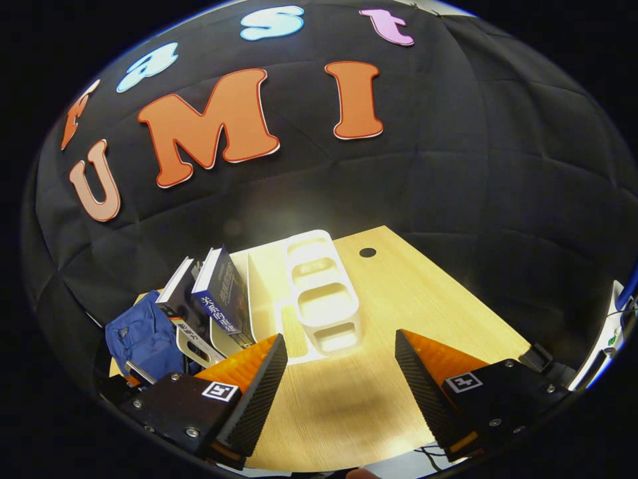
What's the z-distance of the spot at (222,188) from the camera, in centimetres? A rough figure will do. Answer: about 54 centimetres
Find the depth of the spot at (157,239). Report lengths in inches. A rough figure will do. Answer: about 22 inches
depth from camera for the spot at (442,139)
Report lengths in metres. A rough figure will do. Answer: about 0.56 metres
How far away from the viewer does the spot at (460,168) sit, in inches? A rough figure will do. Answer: about 23 inches
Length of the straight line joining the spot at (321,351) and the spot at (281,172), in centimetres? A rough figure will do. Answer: about 50 centimetres
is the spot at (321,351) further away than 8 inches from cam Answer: yes
